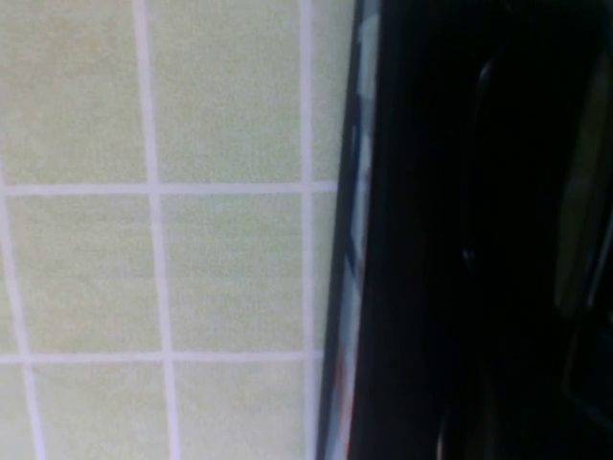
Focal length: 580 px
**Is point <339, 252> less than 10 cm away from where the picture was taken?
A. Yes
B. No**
B.

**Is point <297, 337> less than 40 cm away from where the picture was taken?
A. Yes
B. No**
A.

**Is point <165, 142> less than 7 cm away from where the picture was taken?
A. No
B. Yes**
A.

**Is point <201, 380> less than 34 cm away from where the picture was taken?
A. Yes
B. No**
A.

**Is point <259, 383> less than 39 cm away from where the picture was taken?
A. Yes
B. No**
A.

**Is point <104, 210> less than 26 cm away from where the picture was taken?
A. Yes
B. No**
A.

